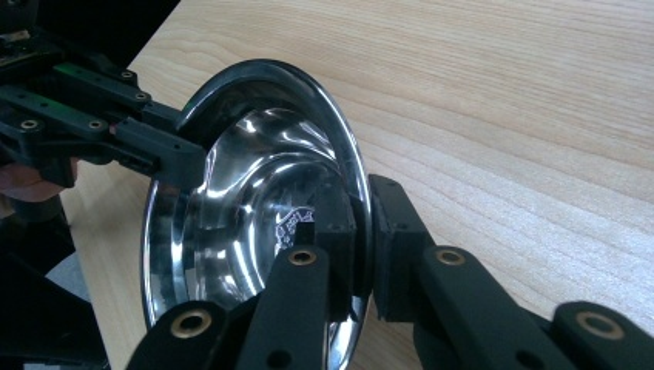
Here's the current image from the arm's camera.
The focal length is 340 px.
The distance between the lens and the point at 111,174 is 32.5 centimeters.
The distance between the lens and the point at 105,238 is 27.8 centimeters.
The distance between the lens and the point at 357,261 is 8.3 centimeters.
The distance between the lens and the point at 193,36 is 37.2 centimeters.
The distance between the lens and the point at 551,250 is 11.9 centimeters.
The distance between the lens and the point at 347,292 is 7.5 centimeters.
